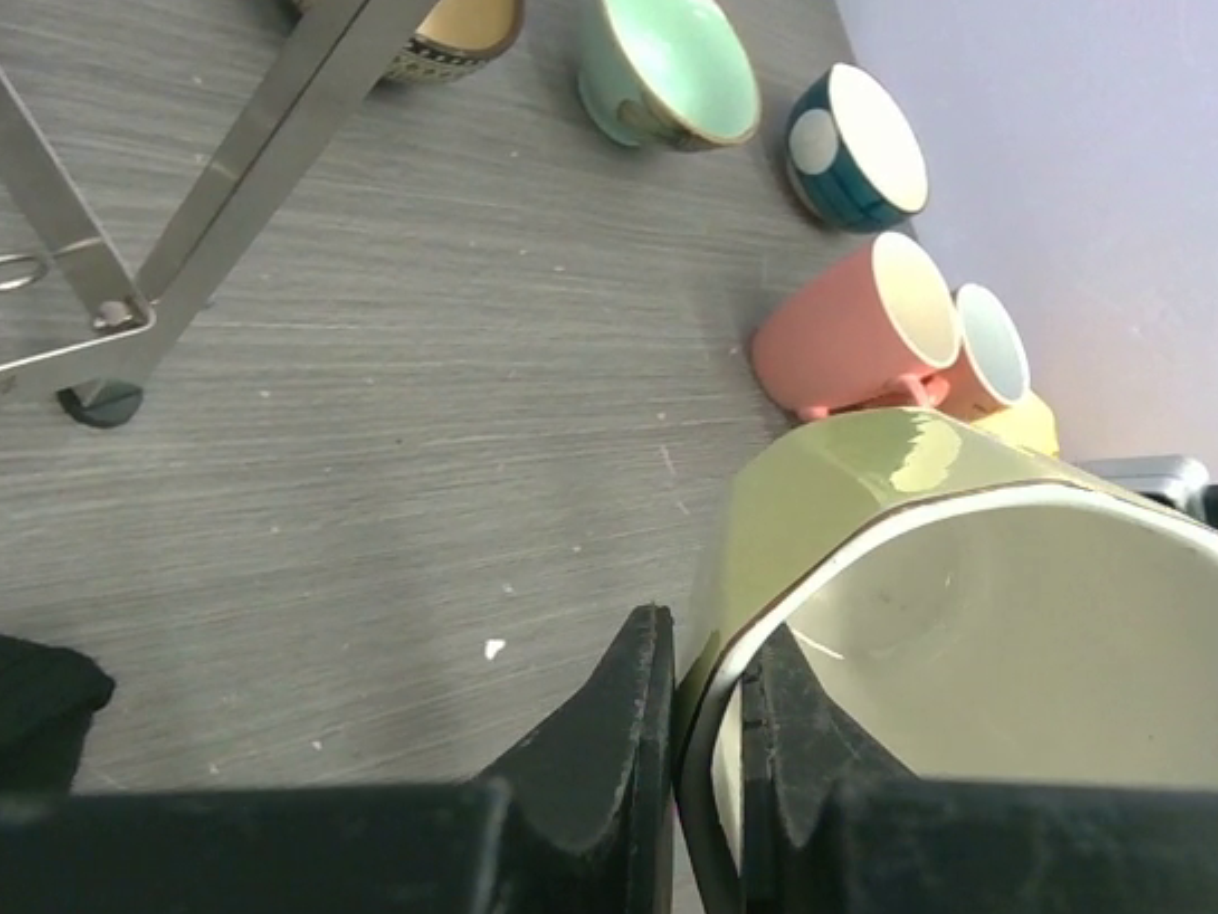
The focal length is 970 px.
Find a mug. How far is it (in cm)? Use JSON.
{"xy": [861, 340], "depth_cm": 52.7}
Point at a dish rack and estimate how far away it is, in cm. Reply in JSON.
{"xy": [5, 313], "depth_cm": 30.3}
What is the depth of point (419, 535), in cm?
38.7
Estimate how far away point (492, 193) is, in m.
0.473
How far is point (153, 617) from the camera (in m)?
0.308
